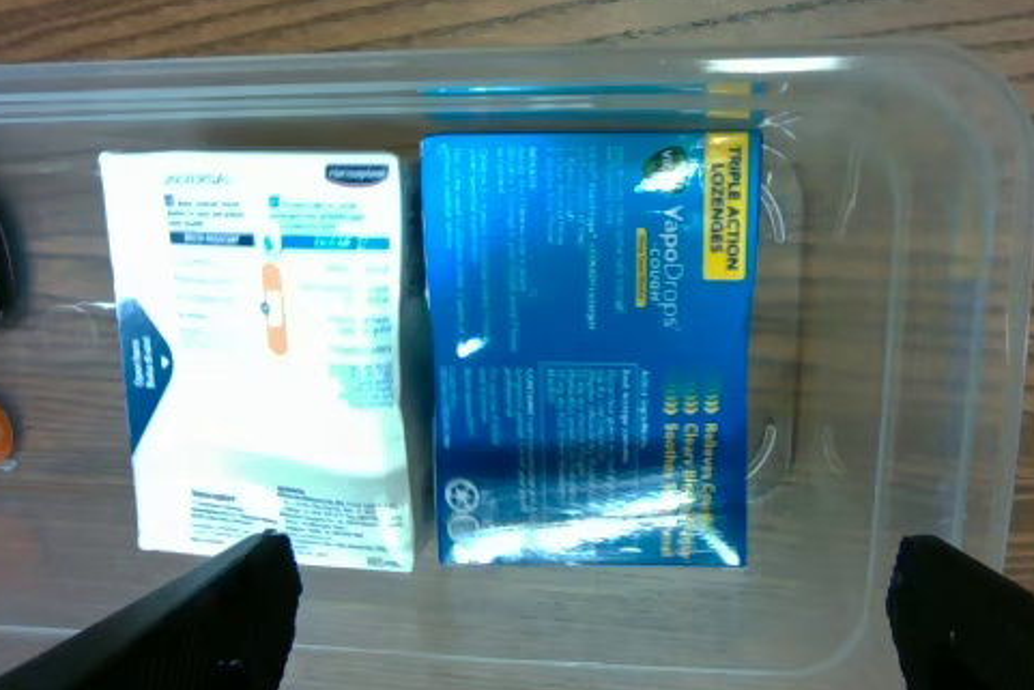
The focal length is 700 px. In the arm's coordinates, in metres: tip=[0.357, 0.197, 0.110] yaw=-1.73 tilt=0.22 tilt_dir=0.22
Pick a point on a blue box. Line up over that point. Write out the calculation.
Blue box: pixel (592, 226)
Spot straight below the gripper: (611, 390)
Error right in the picture ≈ -0.005 m
Error up in the picture ≈ 0.040 m
Picture right, in the arm's axes = (cos(yaw), sin(yaw)) = (cos(-1.73), sin(-1.73)) = (-0.159, -0.987)
Picture up, in the arm's axes = (-sin(yaw), cos(yaw)) = (0.987, -0.159)
Move = error right × picture right + error up × picture up = -0.005 × (-0.159, -0.987) + 0.040 × (0.987, -0.159) = (0.040, -0.001) m
New position = tip + move = (0.357, 0.197) + (0.040, -0.001) = (0.397, 0.196) m
Length of the move = √(0.040² + (-0.001)²) = 0.040 m
Lined up already (within 0.02 m)? 0.040 ≥ 0.02, so no
